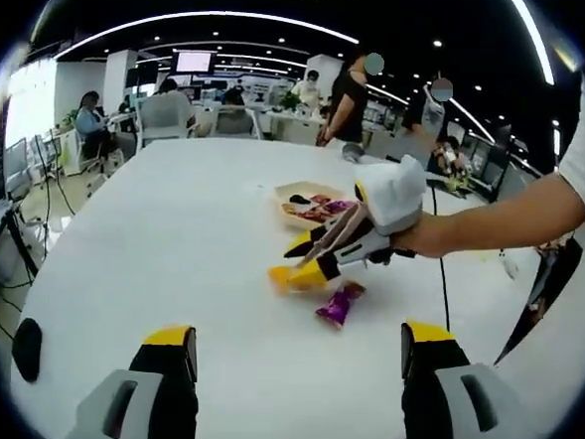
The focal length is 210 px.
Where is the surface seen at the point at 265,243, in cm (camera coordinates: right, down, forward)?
(-4.6, 4.1, 35.5)

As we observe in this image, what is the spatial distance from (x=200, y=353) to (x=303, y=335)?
0.402 ft

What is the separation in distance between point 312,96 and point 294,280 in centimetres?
405.1

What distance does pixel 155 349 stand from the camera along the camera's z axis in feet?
0.207

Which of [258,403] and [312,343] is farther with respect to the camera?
[312,343]

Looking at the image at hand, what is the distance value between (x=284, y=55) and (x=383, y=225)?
650.2 cm

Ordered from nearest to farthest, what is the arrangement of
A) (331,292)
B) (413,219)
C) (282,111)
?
1. (413,219)
2. (331,292)
3. (282,111)

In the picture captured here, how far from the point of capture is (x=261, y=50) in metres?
4.538

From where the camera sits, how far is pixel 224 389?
15.0 cm

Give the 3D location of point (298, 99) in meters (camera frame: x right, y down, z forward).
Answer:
(0.087, -1.863, 2.899)

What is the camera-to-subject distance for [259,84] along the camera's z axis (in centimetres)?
519.6

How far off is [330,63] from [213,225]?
227.12 inches

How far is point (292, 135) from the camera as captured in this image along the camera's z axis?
279.7 centimetres

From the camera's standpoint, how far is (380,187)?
200 millimetres

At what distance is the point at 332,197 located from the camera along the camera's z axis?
0.536 m

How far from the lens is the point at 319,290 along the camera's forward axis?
0.288 m

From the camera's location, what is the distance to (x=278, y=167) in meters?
0.703

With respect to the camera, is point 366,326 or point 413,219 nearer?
point 413,219

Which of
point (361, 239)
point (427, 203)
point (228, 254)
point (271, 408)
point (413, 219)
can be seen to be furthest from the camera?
point (427, 203)

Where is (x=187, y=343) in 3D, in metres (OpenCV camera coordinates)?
(-0.048, 0.055, 0.074)

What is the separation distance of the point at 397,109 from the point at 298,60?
310.0 cm

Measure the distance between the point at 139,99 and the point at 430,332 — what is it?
6.539 feet

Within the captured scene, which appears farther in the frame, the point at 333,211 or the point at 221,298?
the point at 333,211
